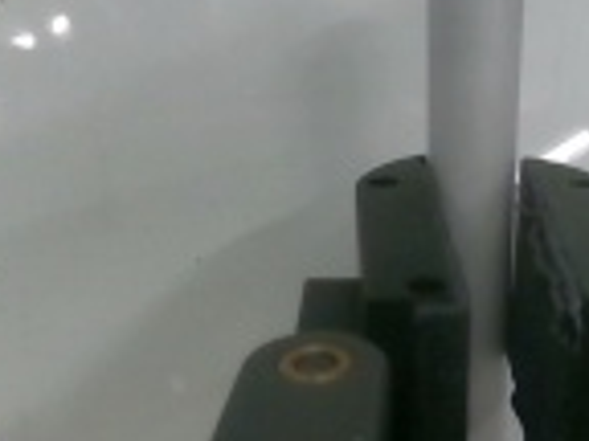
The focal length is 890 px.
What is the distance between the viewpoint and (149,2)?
0.113m

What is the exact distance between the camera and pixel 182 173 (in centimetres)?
11.5

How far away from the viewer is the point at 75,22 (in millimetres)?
111

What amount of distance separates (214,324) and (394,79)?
1.59 inches

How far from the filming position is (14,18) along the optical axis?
0.359ft

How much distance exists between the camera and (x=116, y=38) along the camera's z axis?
0.112 metres

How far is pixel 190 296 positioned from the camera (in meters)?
0.116

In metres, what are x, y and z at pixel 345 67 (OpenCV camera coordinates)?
(0.007, -0.020, 0.119)

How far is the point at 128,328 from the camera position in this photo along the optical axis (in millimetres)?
114

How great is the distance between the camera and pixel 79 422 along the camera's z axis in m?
0.113

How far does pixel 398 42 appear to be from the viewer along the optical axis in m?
0.121

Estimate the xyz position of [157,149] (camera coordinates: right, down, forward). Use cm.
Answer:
(-1.6, -0.8, 11.4)

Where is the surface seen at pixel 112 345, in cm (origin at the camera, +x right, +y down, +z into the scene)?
(-2.2, 1.6, 11.4)
